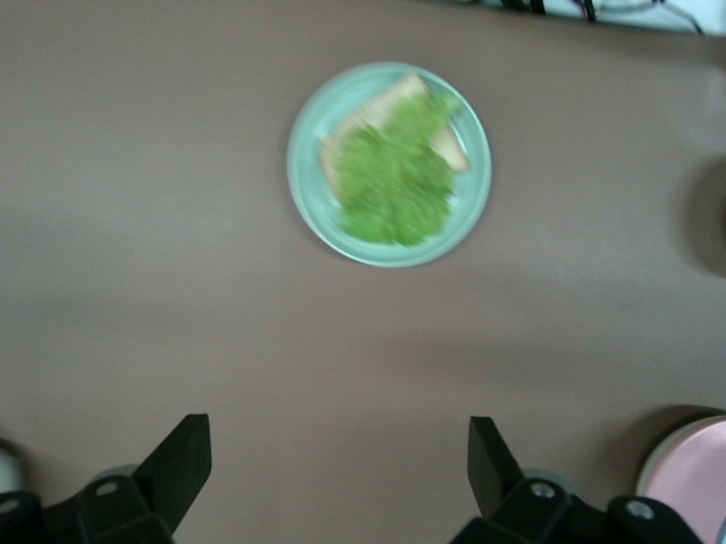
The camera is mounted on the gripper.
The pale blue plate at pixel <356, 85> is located 375 mm from the end effector's fingertips.
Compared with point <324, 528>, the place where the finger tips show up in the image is higher.
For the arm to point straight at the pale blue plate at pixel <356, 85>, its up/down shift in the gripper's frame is 229 mm up.
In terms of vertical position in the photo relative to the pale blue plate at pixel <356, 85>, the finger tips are further down.
